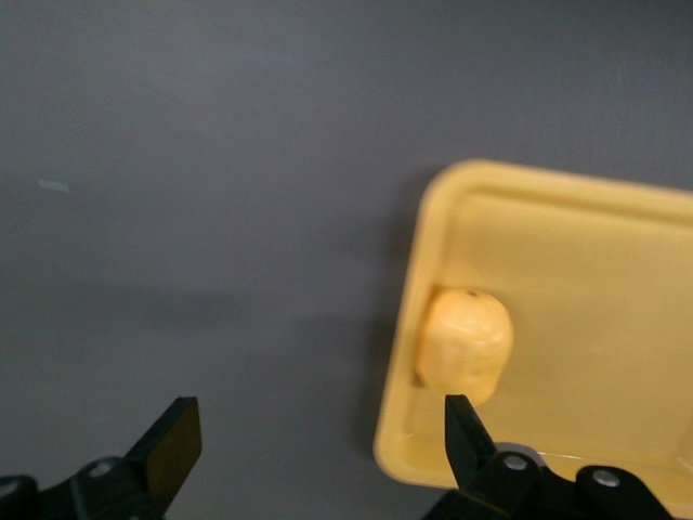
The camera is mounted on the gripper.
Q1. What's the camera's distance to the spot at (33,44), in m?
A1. 0.278 m.

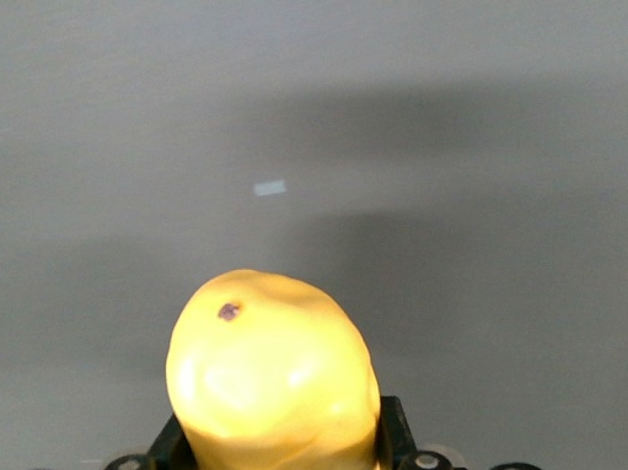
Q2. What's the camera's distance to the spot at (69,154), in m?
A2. 0.227 m.

